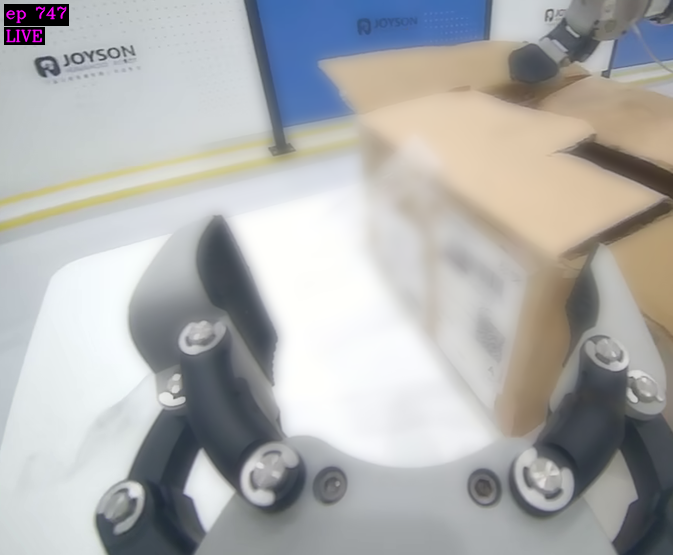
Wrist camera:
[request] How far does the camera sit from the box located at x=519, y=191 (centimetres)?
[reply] roughly 19cm
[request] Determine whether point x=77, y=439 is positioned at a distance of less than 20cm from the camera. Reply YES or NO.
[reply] NO
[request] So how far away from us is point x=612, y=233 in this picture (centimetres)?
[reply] roughly 16cm
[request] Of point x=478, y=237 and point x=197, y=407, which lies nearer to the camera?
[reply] point x=197, y=407
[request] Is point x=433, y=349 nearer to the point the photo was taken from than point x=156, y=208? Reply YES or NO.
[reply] YES
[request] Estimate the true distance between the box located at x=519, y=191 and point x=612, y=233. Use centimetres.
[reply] roughly 5cm
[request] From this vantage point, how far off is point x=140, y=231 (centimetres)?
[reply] roughly 167cm
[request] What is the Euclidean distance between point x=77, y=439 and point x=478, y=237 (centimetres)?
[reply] roughly 32cm
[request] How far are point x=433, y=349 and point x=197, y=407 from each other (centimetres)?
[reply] roughly 27cm
